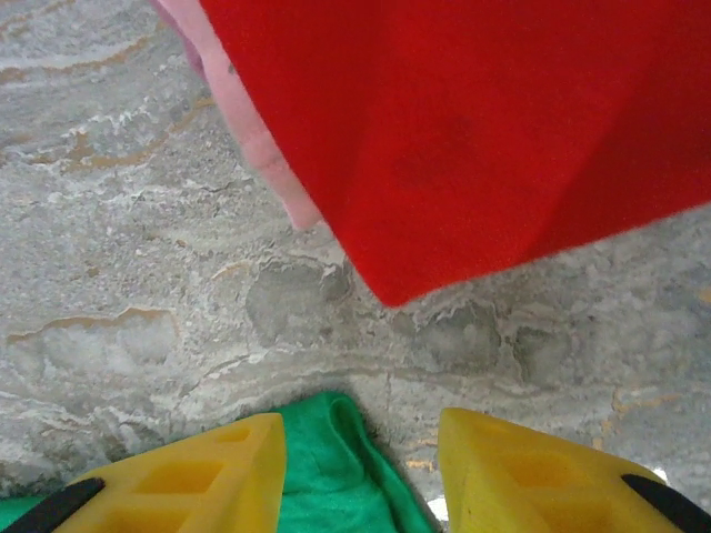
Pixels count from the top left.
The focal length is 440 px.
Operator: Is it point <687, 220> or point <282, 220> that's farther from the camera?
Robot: point <282, 220>
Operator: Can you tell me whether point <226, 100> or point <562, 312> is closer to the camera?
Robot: point <226, 100>
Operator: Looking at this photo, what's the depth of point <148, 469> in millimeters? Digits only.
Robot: 68
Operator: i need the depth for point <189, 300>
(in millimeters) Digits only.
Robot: 119
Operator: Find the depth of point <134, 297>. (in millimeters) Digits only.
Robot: 124
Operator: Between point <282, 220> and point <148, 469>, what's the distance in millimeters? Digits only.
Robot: 60
